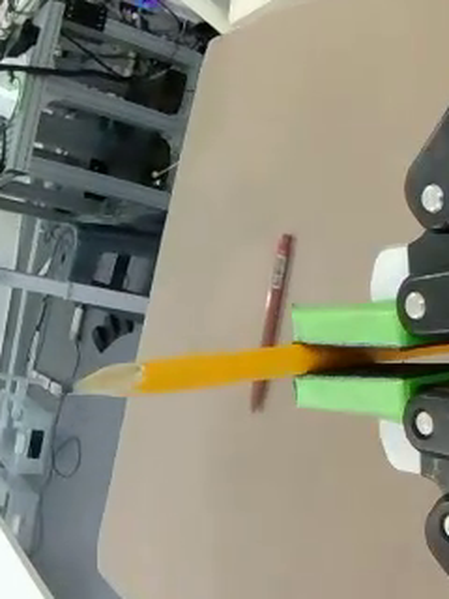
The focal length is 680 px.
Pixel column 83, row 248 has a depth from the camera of 2.4 metres.
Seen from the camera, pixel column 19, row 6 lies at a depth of 2.3 metres.
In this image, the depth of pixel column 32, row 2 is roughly 2.2 metres.
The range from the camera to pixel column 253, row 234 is 0.6 metres.
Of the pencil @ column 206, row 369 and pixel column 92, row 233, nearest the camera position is the pencil @ column 206, row 369.
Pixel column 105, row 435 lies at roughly 2.9 metres from the camera.
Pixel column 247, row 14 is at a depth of 1.1 metres.
